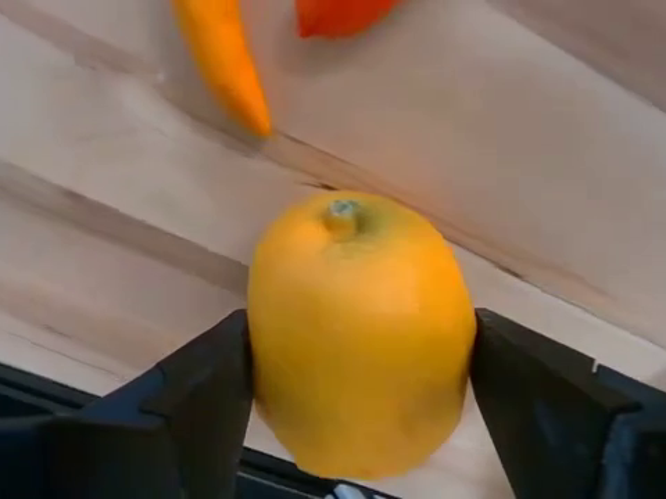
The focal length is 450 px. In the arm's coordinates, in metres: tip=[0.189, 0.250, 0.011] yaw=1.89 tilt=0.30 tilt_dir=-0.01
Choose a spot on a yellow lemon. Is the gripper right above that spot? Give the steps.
Yellow lemon: at (361, 333)
Spot straight below the gripper: (371, 325)
Gap right in the image ≈ -0.002 m
Gap up in the image ≈ 0.020 m
Image right, in the arm's axes = (cos(yaw), sin(yaw)) = (cos(1.89), sin(1.89)) = (-0.314, 0.949)
Image up, in the arm's axes = (-sin(yaw), cos(yaw)) = (-0.949, -0.314)
Move = gap right × image right + gap up × image up = -0.002 × (-0.314, 0.949) + 0.020 × (-0.949, -0.314) = (-0.018, -0.008) m
Goal = tip + move = (0.189, 0.250) + (-0.018, -0.008) = (0.171, 0.242) m
Distance to move = √((-0.018)² + (-0.008)²) = 0.01970 m
Lined up (within 0.02 m)? 0.01970 < 0.02, so yes
